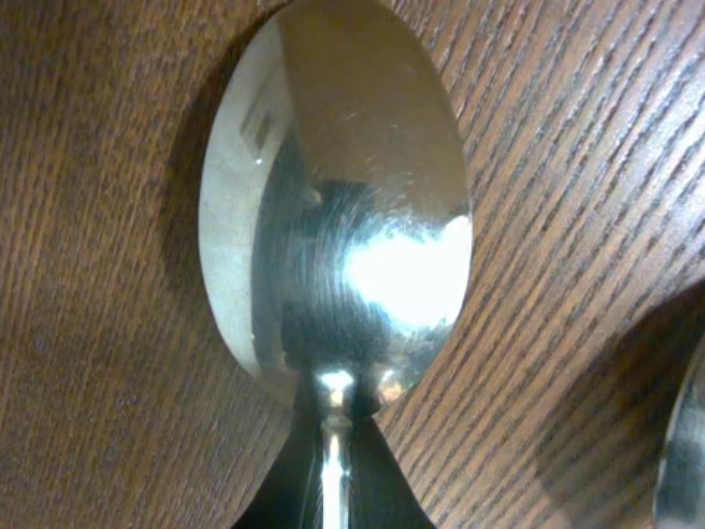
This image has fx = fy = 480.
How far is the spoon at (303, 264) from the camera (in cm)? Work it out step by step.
True size ~ 4.3 cm
Edge pixels: (203, 264), (469, 264)
Apparent size = 469 - 203 = 266 px
Distance from the camera = focal length * true size / apparent size = 480 * 4.3 / 266 = 7.8 cm
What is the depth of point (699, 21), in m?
0.071
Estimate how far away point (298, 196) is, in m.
0.073
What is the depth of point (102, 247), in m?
0.085
